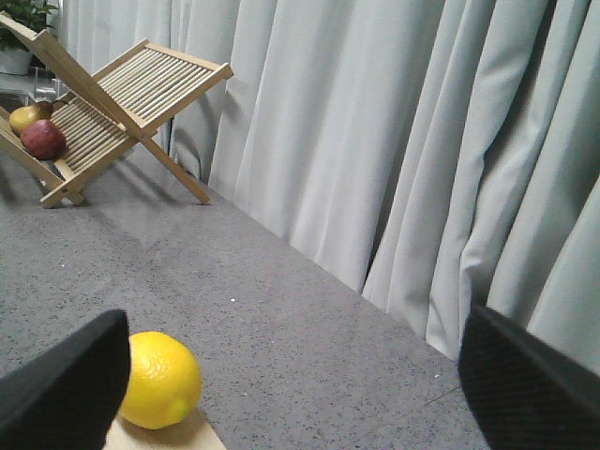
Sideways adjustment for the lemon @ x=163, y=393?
0.099 m left
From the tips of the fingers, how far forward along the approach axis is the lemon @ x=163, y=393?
0.169 m
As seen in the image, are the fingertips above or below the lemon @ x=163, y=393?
above
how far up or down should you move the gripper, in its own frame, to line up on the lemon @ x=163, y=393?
0.166 m down
